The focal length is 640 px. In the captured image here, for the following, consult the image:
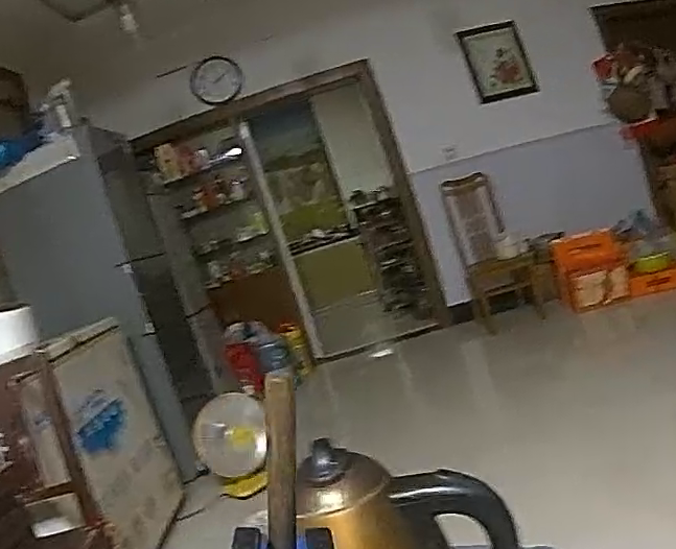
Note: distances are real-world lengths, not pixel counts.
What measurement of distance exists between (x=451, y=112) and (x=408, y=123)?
33.7 centimetres

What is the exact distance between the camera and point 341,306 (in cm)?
509.5

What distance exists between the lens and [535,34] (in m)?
4.484

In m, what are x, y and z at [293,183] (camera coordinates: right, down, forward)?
(-0.339, -0.714, 4.971)

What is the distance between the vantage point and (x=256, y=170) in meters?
4.779

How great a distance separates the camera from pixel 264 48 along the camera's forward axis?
14.789 ft

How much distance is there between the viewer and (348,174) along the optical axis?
497.8 centimetres

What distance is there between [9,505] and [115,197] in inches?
89.60

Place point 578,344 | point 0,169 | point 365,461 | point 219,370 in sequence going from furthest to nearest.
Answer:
point 219,370, point 578,344, point 0,169, point 365,461

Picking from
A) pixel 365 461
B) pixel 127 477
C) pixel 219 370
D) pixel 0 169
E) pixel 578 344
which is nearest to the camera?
pixel 365 461

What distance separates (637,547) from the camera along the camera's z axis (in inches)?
56.94

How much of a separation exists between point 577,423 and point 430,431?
0.681 meters

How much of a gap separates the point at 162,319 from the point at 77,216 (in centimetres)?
66.4

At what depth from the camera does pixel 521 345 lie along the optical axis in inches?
142.46

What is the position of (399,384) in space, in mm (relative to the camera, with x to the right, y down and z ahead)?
(357, 625, 3637)

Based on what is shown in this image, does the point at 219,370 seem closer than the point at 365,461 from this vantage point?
No

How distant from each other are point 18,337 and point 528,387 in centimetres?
222.2

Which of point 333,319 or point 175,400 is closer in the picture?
point 175,400

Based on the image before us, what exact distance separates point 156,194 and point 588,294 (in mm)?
2830

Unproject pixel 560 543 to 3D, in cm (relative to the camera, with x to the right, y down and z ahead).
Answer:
(63.7, 72.1, 160.1)

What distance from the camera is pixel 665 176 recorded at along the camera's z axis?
14.717ft

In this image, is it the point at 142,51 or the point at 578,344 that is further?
the point at 142,51

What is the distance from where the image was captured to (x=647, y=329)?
10.523ft
